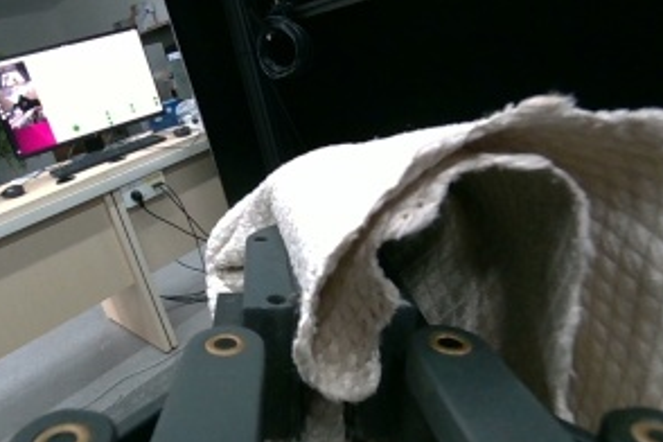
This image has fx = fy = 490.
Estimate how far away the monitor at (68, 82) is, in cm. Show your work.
Actual size ~ 34.3 cm
Edges: (57, 47), (87, 137)
Size in pixels = sqrt((87 - 57)**2 + (137 - 47)**2) = 95 px
Distance = focal length * actual size / size in pixels = 490 * 34.3 / 95 = 176.9 cm
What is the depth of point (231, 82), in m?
1.535
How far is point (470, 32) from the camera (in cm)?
108.2
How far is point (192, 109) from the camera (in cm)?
211.4
